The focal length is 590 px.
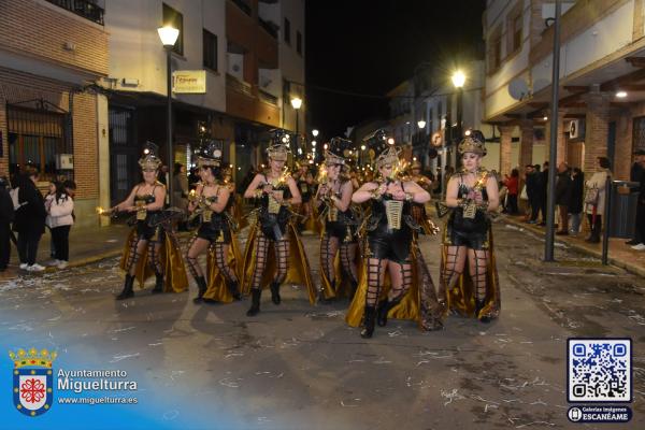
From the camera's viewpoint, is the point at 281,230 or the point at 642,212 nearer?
the point at 281,230

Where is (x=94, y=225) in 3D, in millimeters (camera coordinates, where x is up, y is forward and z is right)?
(-284, 16328, -6345)

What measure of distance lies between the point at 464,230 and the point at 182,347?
323 centimetres

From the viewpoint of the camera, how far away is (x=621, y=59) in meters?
12.5

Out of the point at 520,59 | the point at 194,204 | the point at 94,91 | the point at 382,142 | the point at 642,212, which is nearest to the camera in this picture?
the point at 382,142

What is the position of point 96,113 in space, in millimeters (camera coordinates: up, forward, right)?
(2835, 16406, -6316)

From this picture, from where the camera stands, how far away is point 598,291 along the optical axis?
8492 millimetres

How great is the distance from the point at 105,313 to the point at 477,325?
170 inches

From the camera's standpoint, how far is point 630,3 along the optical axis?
12203 mm

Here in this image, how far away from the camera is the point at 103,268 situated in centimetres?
1041

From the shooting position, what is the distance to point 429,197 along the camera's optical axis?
596 centimetres

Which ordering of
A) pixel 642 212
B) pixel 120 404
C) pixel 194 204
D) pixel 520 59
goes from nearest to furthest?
pixel 120 404, pixel 194 204, pixel 642 212, pixel 520 59

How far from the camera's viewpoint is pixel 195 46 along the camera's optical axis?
20406 mm

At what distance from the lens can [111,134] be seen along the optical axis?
62.1 feet

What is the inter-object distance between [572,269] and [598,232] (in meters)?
3.49

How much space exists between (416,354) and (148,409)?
97.0 inches

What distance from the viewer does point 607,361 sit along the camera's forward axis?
401cm

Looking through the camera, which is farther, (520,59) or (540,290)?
(520,59)

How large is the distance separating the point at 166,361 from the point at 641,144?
699 inches

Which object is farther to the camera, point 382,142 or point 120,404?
point 382,142

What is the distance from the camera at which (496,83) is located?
26.2 m

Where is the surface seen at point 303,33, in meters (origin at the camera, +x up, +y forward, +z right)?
(11.75, 38.12, -1.22)

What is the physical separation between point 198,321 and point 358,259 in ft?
7.09
